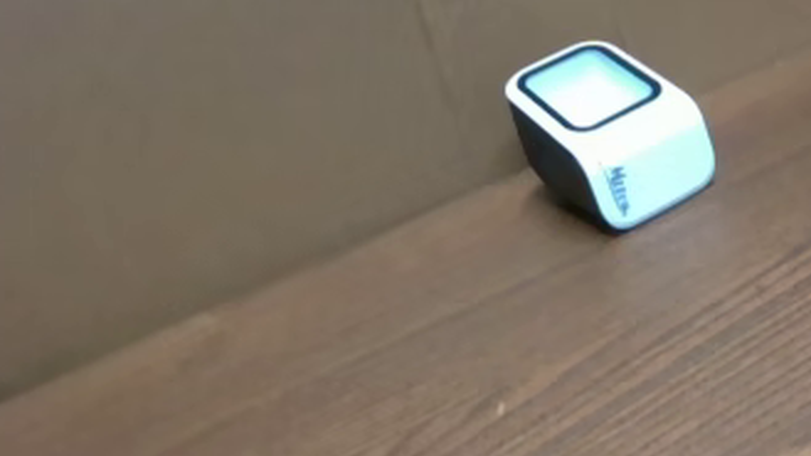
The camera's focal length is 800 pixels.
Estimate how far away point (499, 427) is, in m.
0.387
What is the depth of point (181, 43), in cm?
55.6
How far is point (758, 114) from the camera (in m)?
0.594
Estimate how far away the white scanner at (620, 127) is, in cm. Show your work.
True size ~ 11.1 cm
Edges: (535, 170), (688, 94)
Apparent size = sqrt((688 - 535)**2 + (170 - 94)**2) = 171 px
Depth = focal length * true size / apparent size = 800 * 11.1 / 171 = 51.9 cm
